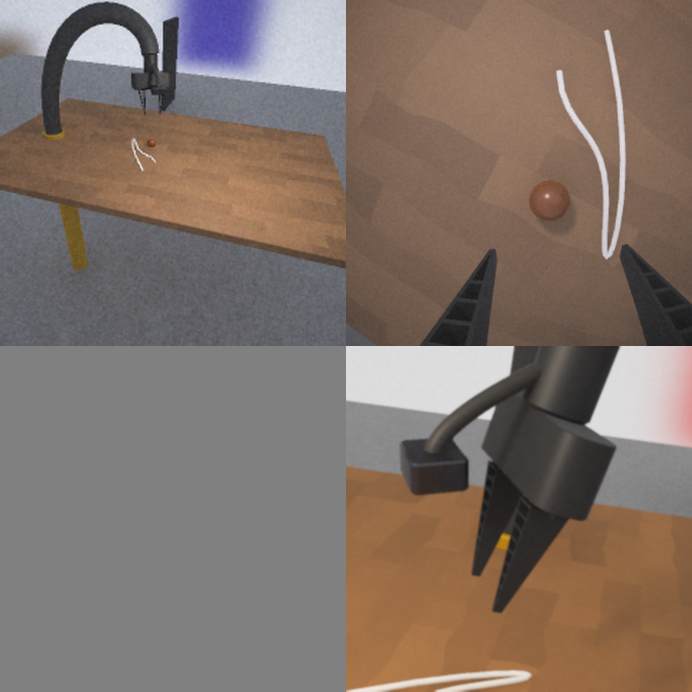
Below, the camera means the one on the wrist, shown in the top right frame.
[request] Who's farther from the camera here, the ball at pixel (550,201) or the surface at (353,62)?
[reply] the surface at (353,62)
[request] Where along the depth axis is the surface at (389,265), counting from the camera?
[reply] roughly 277 millimetres
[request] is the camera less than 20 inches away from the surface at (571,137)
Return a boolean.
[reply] true
